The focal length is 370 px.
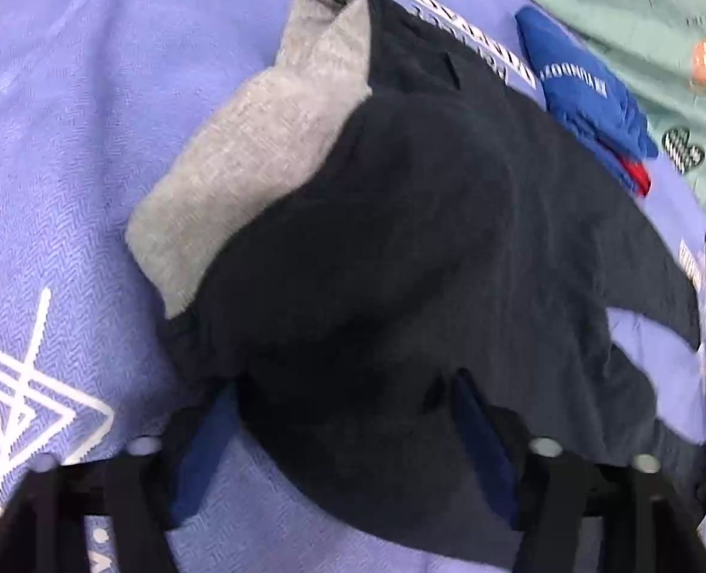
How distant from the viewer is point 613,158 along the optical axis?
315 mm

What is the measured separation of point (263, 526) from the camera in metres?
0.11

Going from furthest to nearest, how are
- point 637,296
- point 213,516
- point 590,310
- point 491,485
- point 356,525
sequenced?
1. point 637,296
2. point 590,310
3. point 356,525
4. point 213,516
5. point 491,485

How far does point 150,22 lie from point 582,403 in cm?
33.8

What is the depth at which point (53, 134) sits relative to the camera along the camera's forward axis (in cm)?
10.4

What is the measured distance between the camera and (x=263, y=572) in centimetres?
9.8

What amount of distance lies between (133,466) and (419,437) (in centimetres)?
9.6

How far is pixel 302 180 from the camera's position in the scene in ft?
0.41

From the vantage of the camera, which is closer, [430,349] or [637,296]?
[430,349]

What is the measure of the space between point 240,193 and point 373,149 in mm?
55

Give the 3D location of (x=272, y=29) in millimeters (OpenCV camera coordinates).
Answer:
(-45, -146, 171)

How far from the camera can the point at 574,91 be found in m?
0.27

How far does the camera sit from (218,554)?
0.09 metres

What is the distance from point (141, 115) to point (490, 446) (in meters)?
0.17

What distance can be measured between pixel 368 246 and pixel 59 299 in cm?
11.0

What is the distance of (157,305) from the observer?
0.11 meters

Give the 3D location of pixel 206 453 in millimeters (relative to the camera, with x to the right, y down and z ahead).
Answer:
(-35, 41, 79)

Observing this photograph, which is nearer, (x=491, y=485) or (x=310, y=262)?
(x=491, y=485)

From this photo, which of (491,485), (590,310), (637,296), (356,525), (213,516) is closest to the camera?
(491,485)

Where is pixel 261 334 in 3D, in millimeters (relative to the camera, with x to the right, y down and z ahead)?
(-29, 15, 115)

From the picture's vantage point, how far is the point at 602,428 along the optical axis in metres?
0.21

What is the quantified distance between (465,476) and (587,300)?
0.15 m

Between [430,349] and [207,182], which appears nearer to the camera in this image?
[207,182]
